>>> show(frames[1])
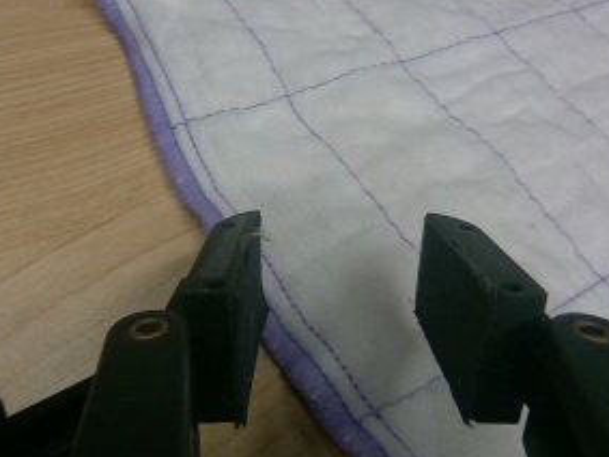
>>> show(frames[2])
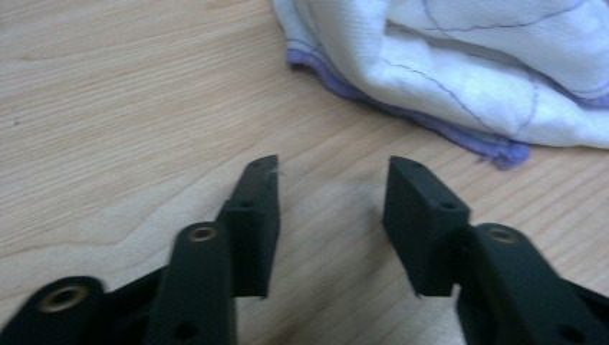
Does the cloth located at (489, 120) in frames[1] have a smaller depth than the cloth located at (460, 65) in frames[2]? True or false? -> False
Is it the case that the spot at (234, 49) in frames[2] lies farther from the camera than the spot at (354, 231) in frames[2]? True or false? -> True
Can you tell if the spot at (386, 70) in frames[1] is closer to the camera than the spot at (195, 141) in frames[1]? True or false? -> False
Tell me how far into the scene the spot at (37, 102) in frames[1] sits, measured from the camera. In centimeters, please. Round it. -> ~14cm
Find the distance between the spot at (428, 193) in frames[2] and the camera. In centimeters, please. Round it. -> ~7cm
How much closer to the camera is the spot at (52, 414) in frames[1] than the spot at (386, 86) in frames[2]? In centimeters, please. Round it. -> 4cm
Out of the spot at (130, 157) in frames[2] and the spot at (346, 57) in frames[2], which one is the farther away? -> The spot at (130, 157) in frames[2]
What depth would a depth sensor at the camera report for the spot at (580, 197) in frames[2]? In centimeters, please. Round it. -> ~11cm
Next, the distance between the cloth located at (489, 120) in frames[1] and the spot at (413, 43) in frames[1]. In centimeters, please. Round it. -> ~4cm
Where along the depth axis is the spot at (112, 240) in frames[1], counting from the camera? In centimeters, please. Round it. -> ~12cm
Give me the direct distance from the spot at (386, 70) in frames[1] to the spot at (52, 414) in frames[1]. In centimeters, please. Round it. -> ~15cm
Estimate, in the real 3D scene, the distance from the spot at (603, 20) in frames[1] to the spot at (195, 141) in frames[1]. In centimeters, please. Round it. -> ~19cm
